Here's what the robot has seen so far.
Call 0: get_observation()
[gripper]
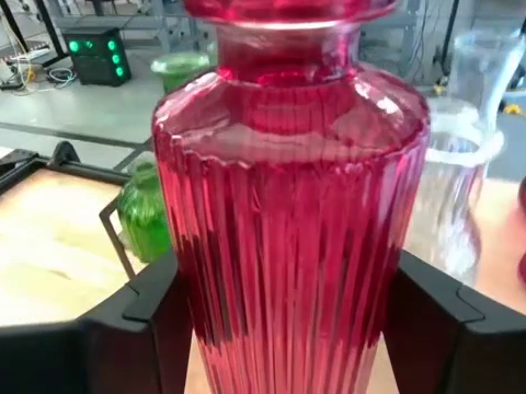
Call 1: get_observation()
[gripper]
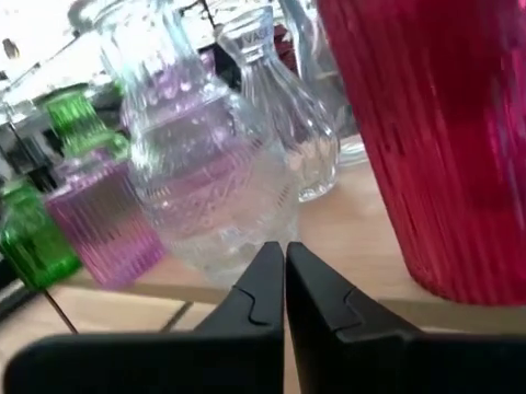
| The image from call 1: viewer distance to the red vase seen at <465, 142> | 9.4 centimeters |
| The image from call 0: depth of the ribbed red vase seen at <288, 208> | 6.2 centimeters |
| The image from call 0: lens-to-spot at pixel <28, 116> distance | 286.8 centimeters |
